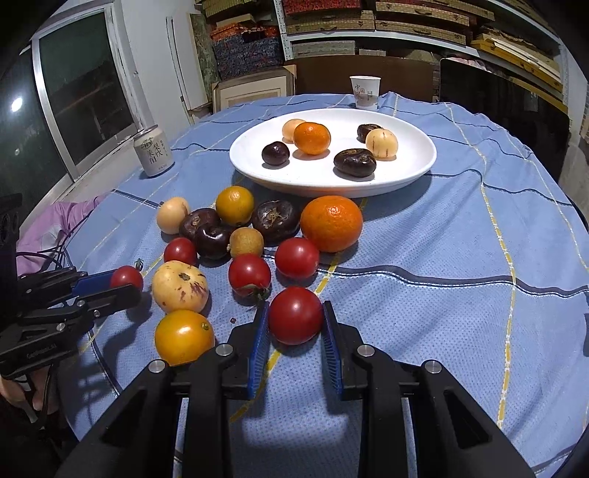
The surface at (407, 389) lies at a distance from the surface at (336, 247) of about 0.107 meters.
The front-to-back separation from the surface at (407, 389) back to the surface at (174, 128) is 1.154 meters.
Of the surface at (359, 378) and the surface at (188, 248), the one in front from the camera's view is the surface at (359, 378).
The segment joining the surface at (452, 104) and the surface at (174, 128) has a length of 1.555 meters.
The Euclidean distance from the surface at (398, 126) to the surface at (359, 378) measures 0.336 meters.
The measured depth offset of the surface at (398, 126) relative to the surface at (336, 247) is 0.120 meters.
